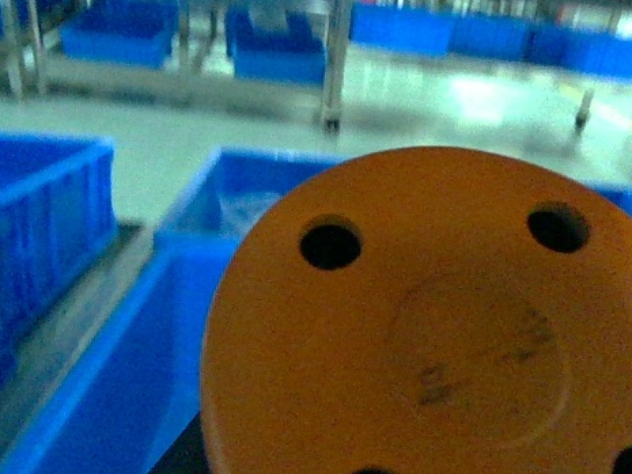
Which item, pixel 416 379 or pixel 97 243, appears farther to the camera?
pixel 97 243

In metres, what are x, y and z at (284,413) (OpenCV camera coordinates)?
(-0.004, 0.023, 0.070)

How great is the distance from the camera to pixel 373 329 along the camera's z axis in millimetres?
77

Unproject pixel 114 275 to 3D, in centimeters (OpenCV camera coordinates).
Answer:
(-27.4, 5.2, 74.4)

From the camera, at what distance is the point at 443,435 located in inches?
2.72

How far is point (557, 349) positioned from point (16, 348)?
2.069ft

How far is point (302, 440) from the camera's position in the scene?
68mm

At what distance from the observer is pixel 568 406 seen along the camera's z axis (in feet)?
0.232

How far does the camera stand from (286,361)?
7.4 cm

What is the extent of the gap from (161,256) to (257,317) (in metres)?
0.407

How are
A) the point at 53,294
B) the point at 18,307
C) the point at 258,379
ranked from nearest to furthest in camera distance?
the point at 258,379
the point at 18,307
the point at 53,294

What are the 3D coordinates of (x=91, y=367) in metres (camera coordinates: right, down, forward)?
(-0.124, 0.072, 0.300)

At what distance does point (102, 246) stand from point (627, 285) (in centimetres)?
86.3

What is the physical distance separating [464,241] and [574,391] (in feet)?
0.085

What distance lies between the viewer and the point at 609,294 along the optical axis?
79mm

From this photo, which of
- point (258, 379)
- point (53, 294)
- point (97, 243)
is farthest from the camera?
point (97, 243)

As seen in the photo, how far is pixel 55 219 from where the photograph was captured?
68.4 centimetres

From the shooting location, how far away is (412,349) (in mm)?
76

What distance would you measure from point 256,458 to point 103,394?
279mm

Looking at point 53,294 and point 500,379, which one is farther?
point 53,294

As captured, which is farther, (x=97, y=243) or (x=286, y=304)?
(x=97, y=243)

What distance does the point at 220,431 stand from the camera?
2.68 inches

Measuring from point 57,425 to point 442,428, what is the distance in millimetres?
238
